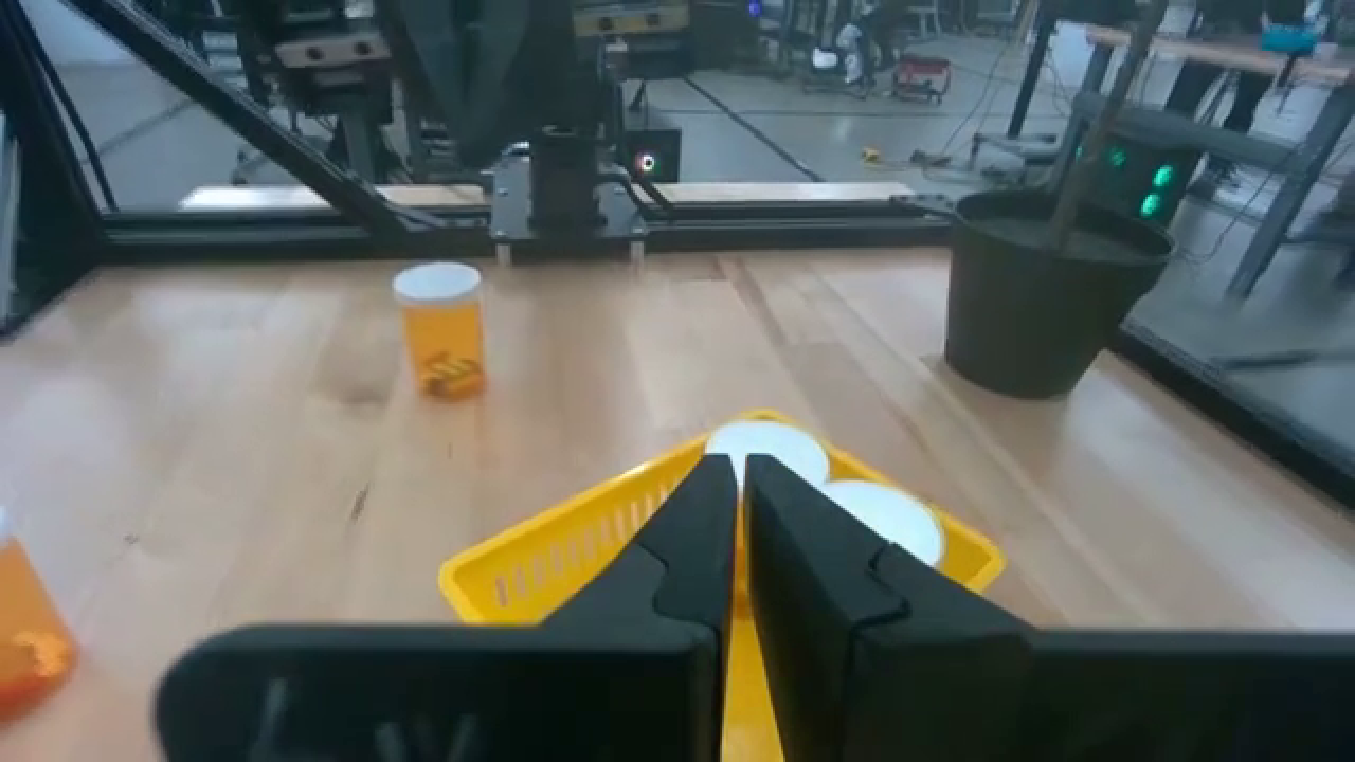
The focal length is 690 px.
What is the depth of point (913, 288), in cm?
56.2
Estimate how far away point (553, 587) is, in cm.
24.1
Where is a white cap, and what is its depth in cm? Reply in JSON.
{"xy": [439, 284], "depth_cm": 36.5}
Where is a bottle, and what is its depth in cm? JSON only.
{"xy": [34, 636], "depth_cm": 22.7}
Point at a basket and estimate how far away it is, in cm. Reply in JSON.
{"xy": [511, 578], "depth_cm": 22.8}
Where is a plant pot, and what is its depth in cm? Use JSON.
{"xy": [1042, 303], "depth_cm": 37.9}
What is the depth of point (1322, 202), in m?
2.929
